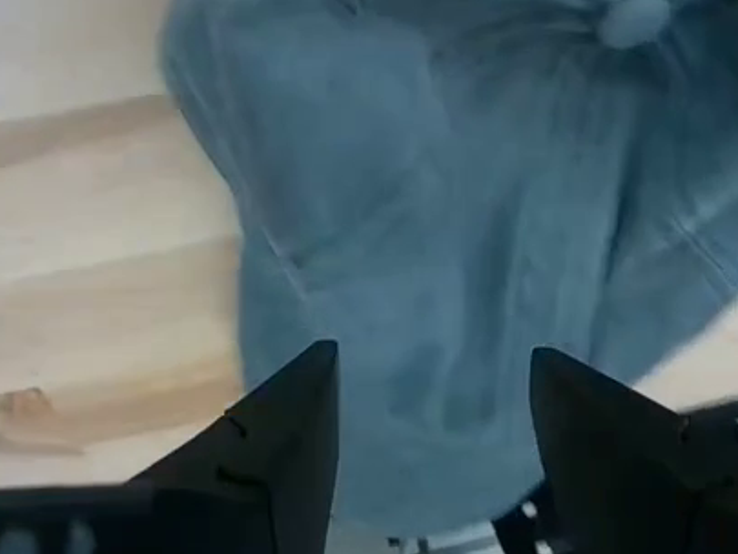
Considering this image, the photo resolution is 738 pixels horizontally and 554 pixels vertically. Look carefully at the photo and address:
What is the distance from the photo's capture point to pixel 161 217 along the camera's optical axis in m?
0.200

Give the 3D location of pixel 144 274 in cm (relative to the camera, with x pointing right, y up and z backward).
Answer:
(-7.9, 0.1, -21.2)

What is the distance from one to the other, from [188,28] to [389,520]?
21.0 cm

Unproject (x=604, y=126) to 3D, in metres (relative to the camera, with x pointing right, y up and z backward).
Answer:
(0.066, 0.042, -0.163)

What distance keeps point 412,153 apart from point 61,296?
0.139 metres

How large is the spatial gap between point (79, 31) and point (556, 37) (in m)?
0.129

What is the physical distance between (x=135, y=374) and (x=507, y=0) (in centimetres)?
19.3

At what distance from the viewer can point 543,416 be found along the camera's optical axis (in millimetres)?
99

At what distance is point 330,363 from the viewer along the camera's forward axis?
0.099 m

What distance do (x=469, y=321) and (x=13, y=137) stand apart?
150mm

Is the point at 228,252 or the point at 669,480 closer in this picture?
the point at 669,480

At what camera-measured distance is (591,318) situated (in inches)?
7.63

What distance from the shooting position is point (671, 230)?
6.74 inches

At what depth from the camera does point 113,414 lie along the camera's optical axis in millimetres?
253

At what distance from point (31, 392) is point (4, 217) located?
0.270ft

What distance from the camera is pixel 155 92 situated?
17.4cm

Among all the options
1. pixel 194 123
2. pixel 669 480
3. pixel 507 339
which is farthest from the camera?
pixel 507 339

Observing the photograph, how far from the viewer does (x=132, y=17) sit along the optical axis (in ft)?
0.528

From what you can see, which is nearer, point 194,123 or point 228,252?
point 194,123

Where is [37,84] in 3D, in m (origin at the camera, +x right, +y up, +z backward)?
(-0.094, 0.054, -0.168)

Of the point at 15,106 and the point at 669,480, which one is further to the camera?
the point at 15,106

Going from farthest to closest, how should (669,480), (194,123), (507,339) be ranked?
(507,339), (194,123), (669,480)

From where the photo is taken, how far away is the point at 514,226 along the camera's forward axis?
177mm
